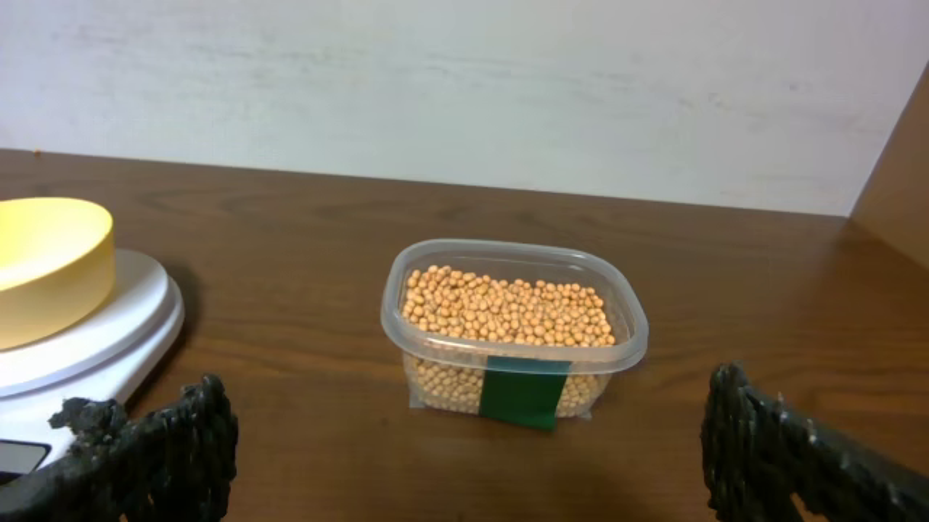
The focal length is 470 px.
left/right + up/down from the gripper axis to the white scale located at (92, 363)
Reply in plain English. The sideways and vertical offset from the gripper's axis to the white scale located at (92, 363) is 0.210 metres to the left and 0.093 metres down.
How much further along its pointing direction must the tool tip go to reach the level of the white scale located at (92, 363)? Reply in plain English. The white scale: 0.143 metres.
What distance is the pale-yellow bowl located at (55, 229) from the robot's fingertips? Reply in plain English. Close to 0.357 metres.
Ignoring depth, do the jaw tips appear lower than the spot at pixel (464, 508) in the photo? No.
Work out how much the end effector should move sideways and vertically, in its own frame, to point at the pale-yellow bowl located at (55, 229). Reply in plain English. Move the gripper 0.276 metres to the left and 0.042 metres down.
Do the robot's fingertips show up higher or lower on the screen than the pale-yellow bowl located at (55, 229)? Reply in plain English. In the image, the robot's fingertips appear lower than the pale-yellow bowl located at (55, 229).
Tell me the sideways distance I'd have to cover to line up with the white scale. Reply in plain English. Should be 0.210 metres to the left.
